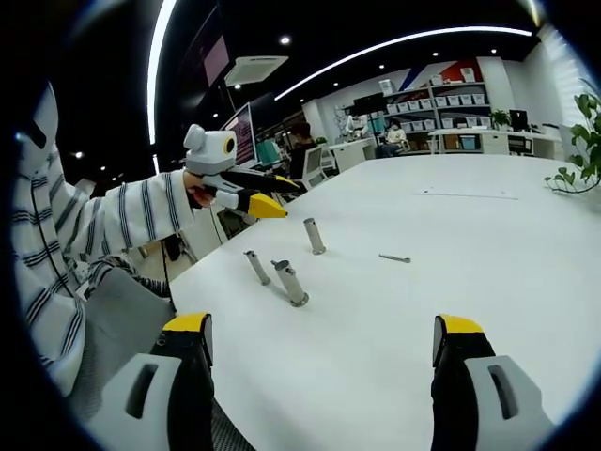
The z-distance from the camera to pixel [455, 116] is 126.4 inches.
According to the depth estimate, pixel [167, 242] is 115.1 inches from the camera.
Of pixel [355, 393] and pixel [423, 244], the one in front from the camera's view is pixel [355, 393].
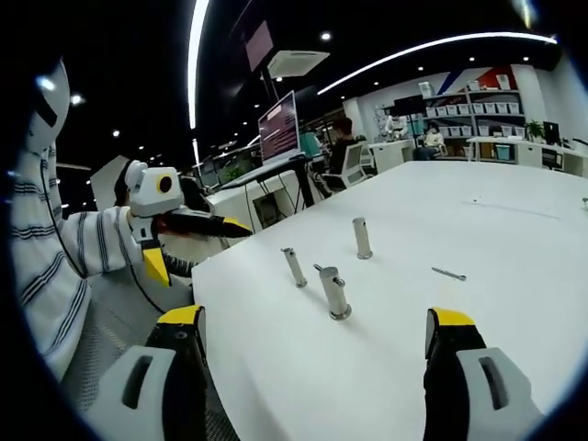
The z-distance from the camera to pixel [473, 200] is 13.5 inches.
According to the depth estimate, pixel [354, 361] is 5.8 inches from the camera.
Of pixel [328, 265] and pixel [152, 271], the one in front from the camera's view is pixel [152, 271].
